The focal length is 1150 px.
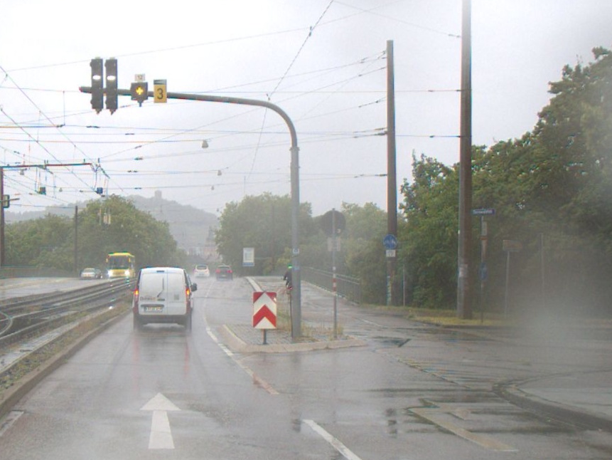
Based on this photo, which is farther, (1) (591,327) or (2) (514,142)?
(2) (514,142)

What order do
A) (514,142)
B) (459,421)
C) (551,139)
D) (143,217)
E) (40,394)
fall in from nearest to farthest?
1. (459,421)
2. (40,394)
3. (143,217)
4. (551,139)
5. (514,142)

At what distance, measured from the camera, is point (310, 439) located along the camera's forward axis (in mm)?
24533

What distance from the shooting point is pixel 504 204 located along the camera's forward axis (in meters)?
46.8

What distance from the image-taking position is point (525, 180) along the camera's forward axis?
50001mm

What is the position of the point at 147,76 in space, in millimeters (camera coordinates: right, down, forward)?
(-3639, -3358, 26246)

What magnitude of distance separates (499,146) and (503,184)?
663cm

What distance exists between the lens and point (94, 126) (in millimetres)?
26164

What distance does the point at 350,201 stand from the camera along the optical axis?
24923mm

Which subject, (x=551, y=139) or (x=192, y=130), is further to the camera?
(x=551, y=139)

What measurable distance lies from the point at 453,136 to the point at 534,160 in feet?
32.2

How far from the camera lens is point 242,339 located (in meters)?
24.8

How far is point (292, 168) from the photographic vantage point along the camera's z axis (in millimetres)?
26850

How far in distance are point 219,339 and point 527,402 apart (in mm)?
10538

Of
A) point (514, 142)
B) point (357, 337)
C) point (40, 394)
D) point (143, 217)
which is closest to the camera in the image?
point (40, 394)

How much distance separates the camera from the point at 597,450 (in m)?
10.6

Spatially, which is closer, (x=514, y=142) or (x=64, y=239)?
(x=64, y=239)

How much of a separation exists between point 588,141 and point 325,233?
19.6 metres

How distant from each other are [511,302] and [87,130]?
2595cm

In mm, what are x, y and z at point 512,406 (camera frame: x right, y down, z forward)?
(2608, 2137, 14944)

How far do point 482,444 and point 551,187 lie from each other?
1497 inches

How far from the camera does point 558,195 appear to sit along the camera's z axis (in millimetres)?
49359

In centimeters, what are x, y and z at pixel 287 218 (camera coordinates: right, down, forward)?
(-41, -24, 2494)
